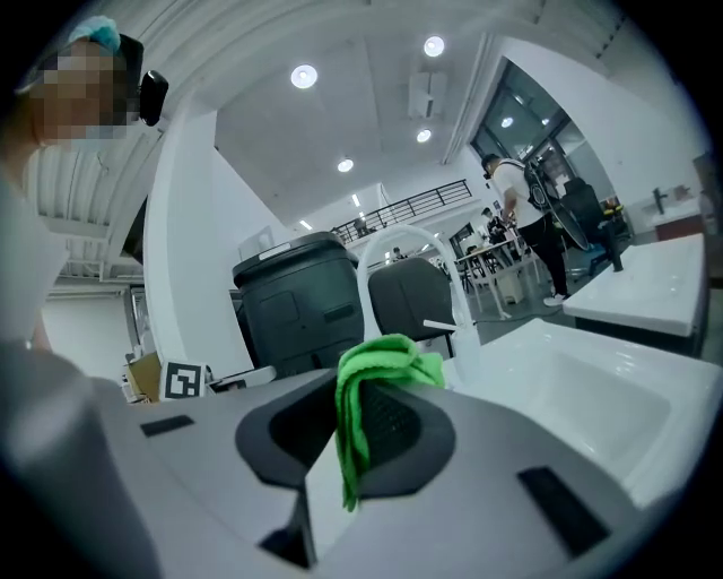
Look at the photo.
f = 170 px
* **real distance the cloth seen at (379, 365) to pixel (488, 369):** 0.37 m.
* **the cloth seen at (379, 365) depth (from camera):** 0.09 m.
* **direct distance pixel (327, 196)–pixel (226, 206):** 4.22 m.
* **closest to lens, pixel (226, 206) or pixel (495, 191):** Pixel (226, 206).
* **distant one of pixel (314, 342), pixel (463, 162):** Pixel (463, 162).
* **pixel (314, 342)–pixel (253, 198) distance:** 2.89 m.
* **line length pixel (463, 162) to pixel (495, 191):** 1.44 m.
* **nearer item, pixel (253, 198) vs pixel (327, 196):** Pixel (253, 198).
